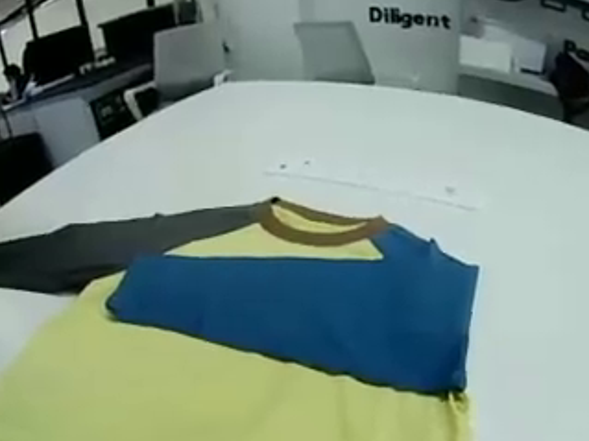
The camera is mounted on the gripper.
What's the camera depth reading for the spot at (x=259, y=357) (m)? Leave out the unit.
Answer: 0.3
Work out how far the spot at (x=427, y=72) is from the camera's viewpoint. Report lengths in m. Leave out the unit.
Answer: 2.4
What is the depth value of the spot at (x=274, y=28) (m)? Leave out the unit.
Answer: 2.3
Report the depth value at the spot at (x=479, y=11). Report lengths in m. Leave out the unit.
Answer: 2.0
